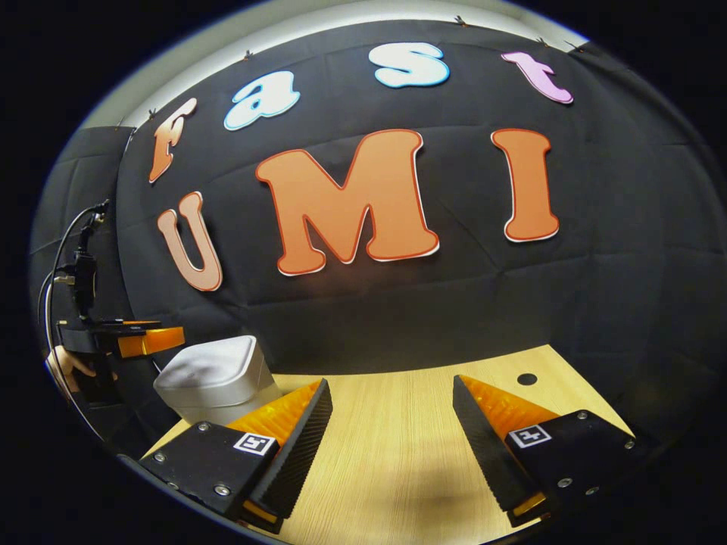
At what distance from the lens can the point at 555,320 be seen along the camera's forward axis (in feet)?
1.53

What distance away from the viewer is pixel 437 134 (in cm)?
40.4

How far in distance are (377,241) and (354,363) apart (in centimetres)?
35.4

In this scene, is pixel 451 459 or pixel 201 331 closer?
pixel 451 459

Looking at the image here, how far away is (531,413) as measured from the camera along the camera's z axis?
71 mm

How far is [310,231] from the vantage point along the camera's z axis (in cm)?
48.4

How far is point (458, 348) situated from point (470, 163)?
47.4cm

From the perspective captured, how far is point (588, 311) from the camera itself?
0.44 meters

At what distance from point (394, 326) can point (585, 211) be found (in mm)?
564

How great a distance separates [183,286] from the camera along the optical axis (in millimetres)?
569

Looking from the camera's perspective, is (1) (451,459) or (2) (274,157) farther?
(2) (274,157)

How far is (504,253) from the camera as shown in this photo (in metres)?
0.44

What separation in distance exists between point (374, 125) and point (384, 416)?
0.69m

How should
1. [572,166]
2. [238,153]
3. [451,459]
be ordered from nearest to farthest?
[451,459] < [572,166] < [238,153]

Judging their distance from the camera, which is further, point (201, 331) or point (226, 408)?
point (201, 331)

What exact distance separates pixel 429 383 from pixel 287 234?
1.651 ft

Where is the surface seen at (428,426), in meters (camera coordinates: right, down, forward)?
(0.119, 0.338, 0.370)

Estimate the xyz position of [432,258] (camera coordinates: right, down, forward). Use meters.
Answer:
(0.135, -0.032, 0.467)

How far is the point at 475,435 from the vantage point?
0.08 meters

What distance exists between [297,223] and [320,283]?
0.15 meters

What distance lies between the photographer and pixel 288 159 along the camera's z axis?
0.46 meters

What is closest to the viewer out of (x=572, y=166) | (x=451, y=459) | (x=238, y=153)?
(x=451, y=459)

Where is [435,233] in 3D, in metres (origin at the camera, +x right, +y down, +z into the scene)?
(0.139, -0.087, 0.451)
